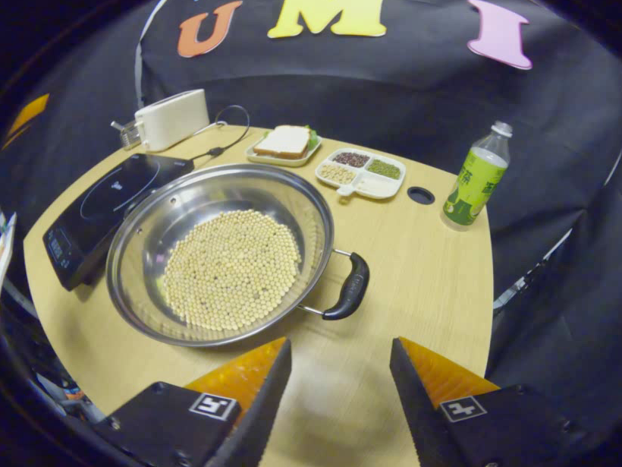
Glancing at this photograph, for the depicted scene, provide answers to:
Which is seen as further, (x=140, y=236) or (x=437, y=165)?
(x=437, y=165)

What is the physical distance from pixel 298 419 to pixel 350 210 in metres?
0.336

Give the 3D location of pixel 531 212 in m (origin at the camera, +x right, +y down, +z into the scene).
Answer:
(0.629, -0.087, 0.488)

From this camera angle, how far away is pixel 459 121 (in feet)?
1.619

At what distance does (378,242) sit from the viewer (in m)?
0.335

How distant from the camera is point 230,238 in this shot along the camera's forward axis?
0.311m

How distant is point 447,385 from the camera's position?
7.1 cm

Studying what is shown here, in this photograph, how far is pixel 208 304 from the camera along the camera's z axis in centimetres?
24.8

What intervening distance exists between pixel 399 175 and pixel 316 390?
1.420 ft

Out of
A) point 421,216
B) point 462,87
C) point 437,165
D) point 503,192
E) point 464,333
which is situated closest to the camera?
point 464,333

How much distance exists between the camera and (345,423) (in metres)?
0.164

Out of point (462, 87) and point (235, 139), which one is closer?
point (462, 87)

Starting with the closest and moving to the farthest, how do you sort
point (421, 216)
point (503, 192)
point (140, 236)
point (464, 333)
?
1. point (464, 333)
2. point (140, 236)
3. point (421, 216)
4. point (503, 192)

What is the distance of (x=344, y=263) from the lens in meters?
0.308

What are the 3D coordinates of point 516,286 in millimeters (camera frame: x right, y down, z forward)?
(832, 234, 712)

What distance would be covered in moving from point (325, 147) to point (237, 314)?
0.475 metres

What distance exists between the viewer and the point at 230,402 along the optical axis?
63mm

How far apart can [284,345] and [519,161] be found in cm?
70.3

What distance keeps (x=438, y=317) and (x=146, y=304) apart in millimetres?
340

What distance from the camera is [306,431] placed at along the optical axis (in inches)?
6.23

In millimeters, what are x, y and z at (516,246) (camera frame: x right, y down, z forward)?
(660, 34, 584)

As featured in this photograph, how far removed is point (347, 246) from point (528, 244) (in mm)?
687

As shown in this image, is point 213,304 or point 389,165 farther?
point 389,165
